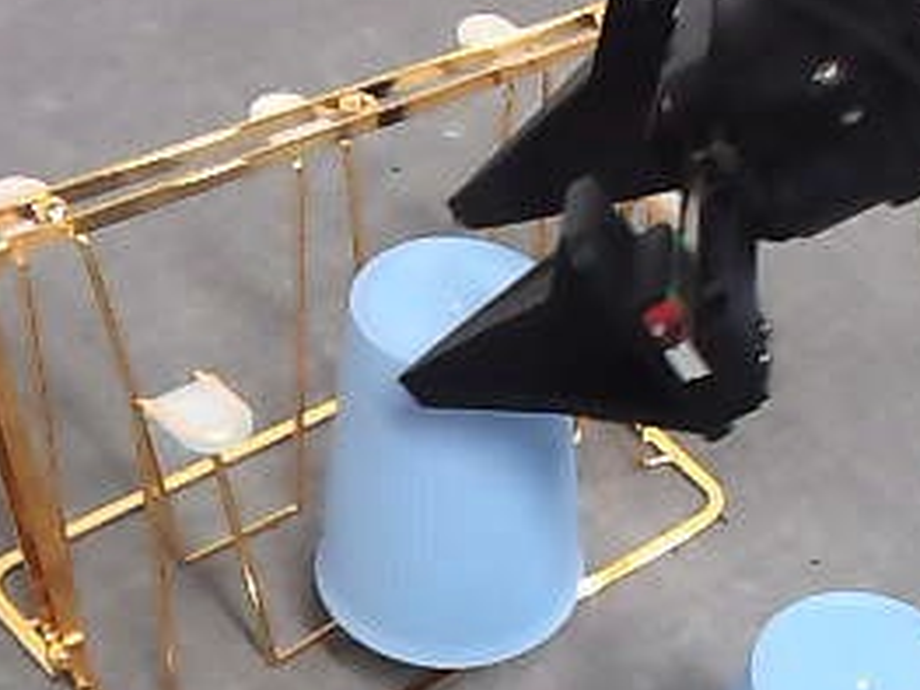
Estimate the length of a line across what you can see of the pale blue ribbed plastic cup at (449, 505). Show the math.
Physical size ≈ 12.7 cm
Edges: (449, 236), (449, 667)
Size in the image = 667 - 236 = 431 px
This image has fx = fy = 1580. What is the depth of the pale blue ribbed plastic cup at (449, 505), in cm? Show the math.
Depth = focal length · physical size / size in the image = 1580 · 12.7 / 431 = 46.6 cm
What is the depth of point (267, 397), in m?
0.61
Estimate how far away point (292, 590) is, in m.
0.55
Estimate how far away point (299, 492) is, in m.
0.57
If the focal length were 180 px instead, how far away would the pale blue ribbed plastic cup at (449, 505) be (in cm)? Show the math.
Depth = focal length · physical size / size in the image = 180 · 12.7 / 431 = 5.3 cm
